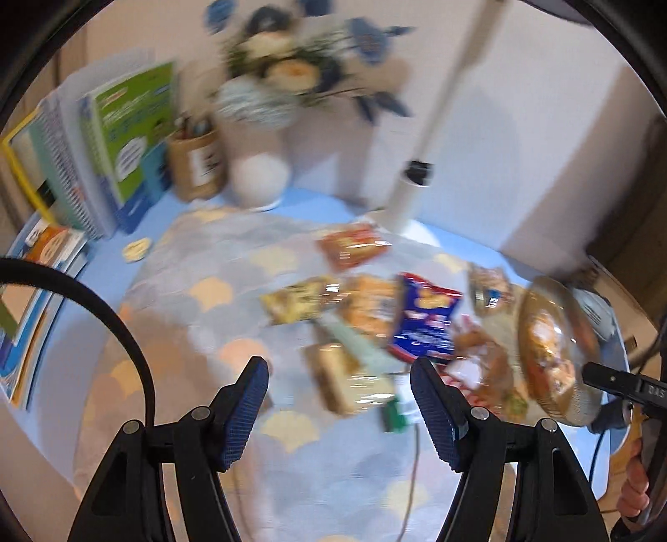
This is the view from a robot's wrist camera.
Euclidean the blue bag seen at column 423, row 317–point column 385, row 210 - 184 mm
